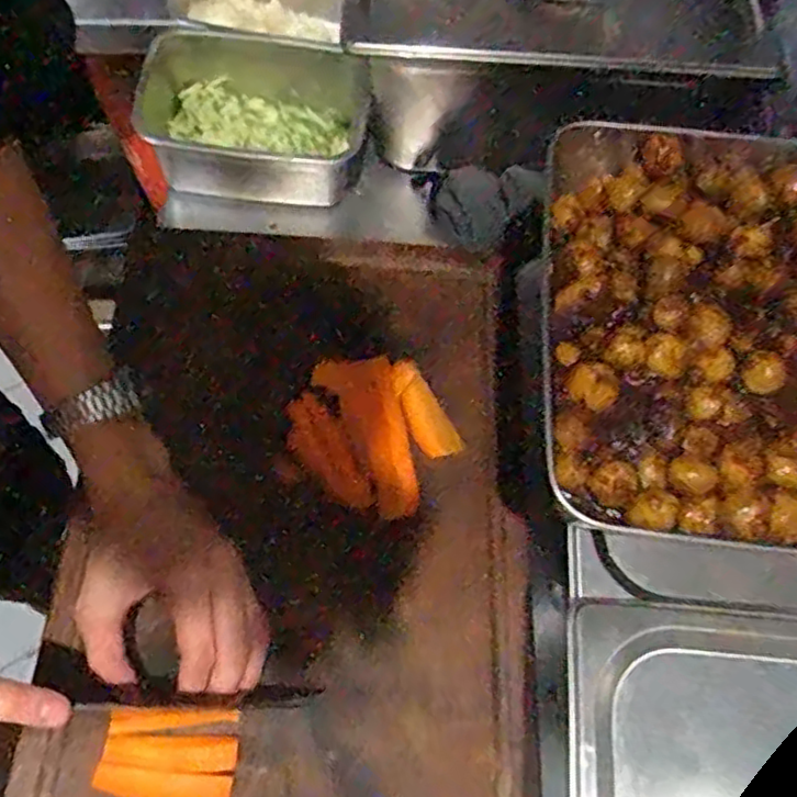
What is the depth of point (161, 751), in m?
0.411
